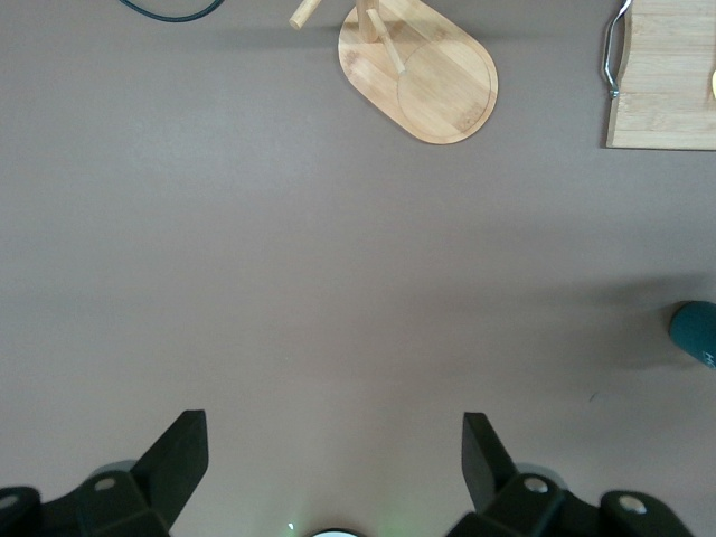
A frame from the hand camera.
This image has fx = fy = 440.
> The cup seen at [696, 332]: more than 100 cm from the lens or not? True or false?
false
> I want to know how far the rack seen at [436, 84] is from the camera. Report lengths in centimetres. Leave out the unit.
55.4
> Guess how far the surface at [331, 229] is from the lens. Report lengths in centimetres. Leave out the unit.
60.6
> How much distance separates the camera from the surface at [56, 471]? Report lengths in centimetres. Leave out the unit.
70.2
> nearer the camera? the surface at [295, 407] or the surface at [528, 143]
surface at [528, 143]
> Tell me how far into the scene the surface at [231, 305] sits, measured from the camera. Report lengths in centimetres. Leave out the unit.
63.4
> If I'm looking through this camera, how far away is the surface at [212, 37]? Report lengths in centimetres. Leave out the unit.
55.9
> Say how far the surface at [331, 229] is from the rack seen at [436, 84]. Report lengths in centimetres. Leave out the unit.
23.4
